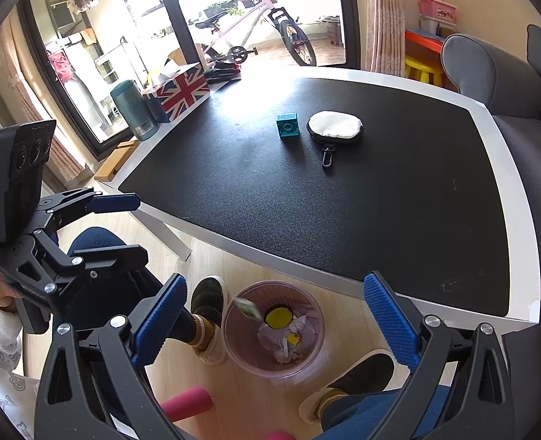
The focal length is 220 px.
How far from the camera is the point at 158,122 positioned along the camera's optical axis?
0.489 m

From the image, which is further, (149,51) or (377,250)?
(149,51)

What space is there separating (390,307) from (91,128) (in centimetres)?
213.8

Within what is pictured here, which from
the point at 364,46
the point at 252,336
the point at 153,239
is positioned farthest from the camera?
the point at 364,46

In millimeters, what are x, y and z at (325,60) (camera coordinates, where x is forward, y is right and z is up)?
(1595, 497, 1435)

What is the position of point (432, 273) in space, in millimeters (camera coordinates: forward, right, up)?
(175, 161, -55)

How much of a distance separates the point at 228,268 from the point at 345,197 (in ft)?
1.867

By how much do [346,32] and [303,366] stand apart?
172.6cm

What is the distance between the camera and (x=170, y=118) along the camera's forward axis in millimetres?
468

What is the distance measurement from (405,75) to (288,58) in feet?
4.010

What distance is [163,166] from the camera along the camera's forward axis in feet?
1.199

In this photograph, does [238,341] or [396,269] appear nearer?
[396,269]

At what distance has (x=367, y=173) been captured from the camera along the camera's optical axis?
260 millimetres

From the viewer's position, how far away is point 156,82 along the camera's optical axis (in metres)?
0.428

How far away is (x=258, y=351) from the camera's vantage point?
0.524 meters

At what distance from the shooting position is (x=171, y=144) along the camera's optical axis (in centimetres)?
40.4

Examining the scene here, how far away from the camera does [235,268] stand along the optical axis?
2.388 feet

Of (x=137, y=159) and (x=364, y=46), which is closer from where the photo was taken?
(x=137, y=159)

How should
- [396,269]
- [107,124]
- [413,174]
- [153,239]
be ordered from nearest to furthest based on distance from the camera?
[396,269] → [413,174] → [153,239] → [107,124]

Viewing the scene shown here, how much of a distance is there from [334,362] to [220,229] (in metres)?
0.510

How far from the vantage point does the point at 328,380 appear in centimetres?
47.8

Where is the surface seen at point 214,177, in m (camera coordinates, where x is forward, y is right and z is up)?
(0.313, -0.081, 0.061)

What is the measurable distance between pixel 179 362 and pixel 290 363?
362 millimetres
